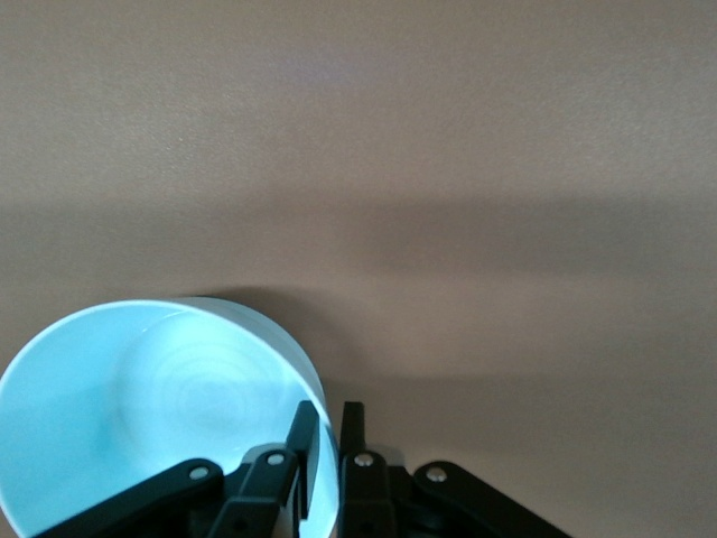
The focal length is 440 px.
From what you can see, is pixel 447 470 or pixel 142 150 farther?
pixel 142 150

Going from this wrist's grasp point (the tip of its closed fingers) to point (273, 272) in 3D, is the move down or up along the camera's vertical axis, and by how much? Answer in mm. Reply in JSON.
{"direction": "up", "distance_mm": 59}

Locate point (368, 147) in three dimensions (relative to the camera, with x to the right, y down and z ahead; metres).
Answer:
(0.002, -0.046, 0.163)

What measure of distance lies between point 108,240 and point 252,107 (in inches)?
3.14

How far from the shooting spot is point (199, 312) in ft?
0.432

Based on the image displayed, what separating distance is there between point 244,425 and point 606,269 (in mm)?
158

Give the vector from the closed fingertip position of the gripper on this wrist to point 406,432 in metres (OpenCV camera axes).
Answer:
(0.030, 0.009, 0.021)

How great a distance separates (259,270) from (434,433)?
3.95 inches

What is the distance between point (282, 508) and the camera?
3.86 inches

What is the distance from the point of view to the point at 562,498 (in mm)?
188

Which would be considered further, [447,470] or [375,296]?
[375,296]

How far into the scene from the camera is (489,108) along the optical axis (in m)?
0.158

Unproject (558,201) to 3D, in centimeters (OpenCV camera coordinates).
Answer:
(7.5, -2.6, 16.3)

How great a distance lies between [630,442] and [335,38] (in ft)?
0.658

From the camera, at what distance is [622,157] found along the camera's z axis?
0.159 metres

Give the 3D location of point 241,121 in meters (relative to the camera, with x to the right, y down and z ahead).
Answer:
(-0.045, -0.056, 0.163)

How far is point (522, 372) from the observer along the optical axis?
0.178 meters

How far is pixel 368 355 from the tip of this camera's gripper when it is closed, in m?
0.032

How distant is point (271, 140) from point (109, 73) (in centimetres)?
6.6

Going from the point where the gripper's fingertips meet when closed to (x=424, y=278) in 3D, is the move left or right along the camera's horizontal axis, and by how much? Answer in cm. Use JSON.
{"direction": "right", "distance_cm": 3.6}

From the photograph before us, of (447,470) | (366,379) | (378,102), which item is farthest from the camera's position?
(366,379)

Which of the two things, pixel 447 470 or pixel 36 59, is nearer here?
pixel 447 470

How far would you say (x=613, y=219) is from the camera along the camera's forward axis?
0.164 meters

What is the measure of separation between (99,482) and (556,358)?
0.618ft

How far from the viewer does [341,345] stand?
0.178 meters

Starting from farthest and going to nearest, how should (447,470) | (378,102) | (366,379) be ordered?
(366,379) → (378,102) → (447,470)

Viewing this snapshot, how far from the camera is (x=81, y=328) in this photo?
0.470ft
